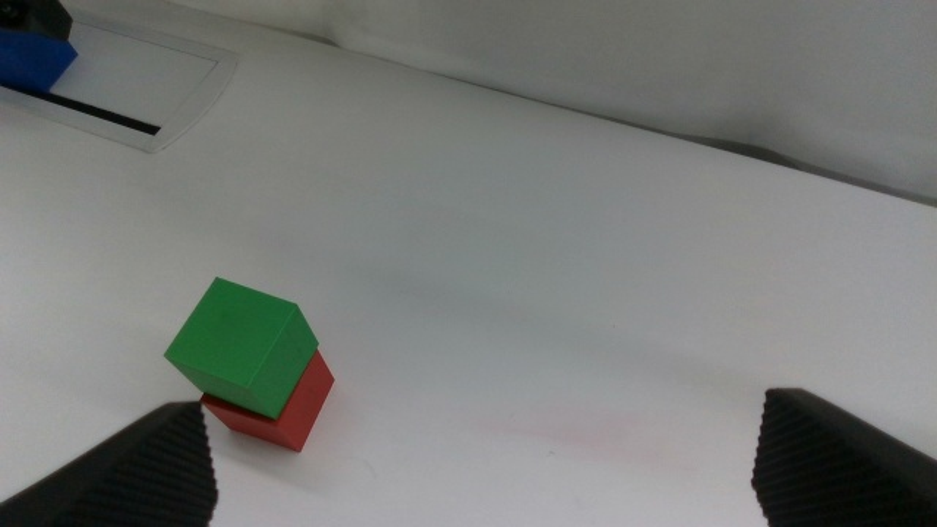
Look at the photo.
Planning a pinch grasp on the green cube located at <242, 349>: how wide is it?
Approx. 6.6 centimeters
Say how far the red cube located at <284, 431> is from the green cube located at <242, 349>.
Approx. 7.4 centimeters
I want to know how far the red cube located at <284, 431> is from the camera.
Approx. 38.3 centimeters
